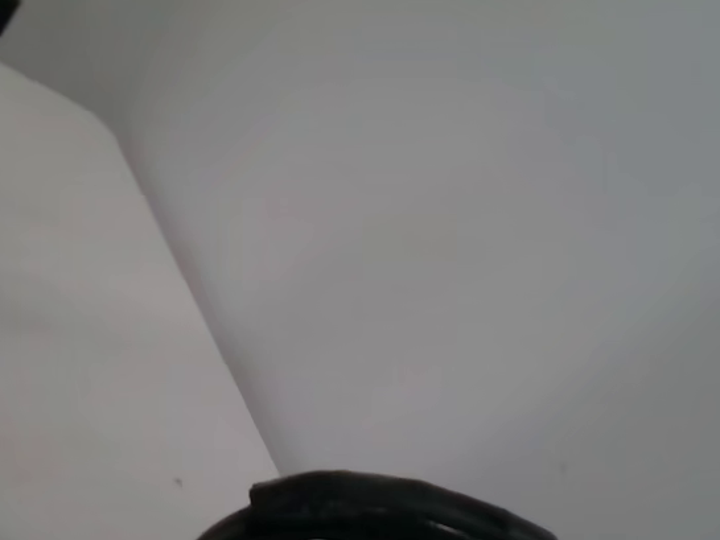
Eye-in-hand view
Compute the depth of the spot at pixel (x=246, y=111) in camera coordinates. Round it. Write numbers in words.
Sixty-five centimetres.

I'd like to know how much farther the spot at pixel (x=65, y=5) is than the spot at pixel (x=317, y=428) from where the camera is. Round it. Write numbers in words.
Thirty-three centimetres.

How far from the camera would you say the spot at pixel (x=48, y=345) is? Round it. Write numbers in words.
Forty-three centimetres.

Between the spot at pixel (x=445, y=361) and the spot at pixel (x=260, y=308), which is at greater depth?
The spot at pixel (x=260, y=308).

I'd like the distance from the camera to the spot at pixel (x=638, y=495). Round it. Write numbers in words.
Forty-one centimetres.

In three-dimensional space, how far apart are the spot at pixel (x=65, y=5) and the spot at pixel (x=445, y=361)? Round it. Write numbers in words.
Sixty-one centimetres.

